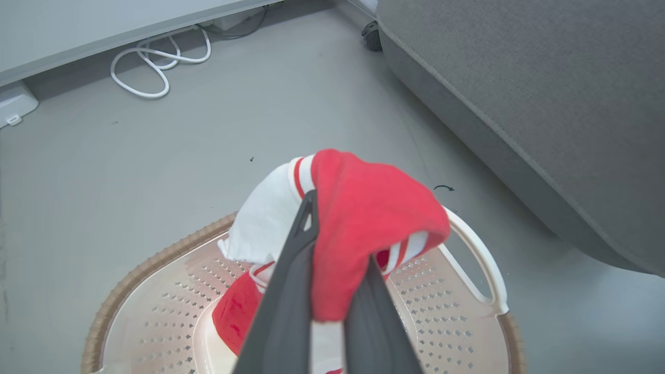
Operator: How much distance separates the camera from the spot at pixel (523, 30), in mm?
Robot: 264 mm
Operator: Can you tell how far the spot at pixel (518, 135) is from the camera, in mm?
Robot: 315 mm
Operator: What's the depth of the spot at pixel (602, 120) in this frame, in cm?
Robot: 23.7 cm
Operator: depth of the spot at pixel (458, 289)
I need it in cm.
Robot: 23.2 cm
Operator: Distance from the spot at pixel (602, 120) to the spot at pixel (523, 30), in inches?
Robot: 4.8 in
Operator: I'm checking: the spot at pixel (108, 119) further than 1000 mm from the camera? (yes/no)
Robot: No
